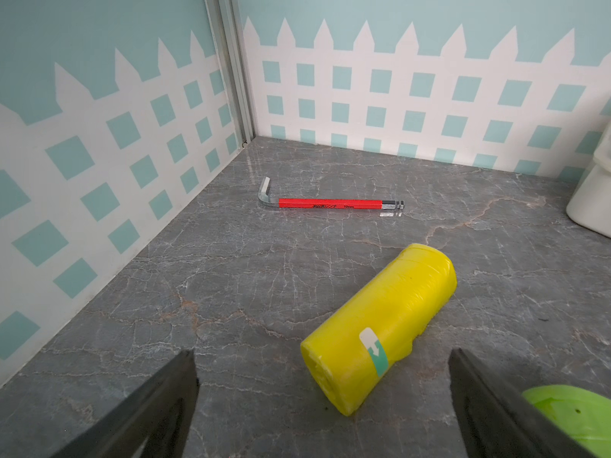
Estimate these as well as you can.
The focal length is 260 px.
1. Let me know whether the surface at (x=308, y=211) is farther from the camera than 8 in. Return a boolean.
True
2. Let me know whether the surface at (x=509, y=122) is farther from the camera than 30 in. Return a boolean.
False
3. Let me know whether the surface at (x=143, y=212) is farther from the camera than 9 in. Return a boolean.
True
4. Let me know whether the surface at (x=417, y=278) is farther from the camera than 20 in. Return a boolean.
False
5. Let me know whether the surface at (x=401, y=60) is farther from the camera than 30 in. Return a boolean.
False
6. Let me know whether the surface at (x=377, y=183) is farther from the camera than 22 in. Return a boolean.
False
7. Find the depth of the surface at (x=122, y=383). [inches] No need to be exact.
8 in.
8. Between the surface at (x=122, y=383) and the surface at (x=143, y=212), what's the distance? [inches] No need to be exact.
8 in.
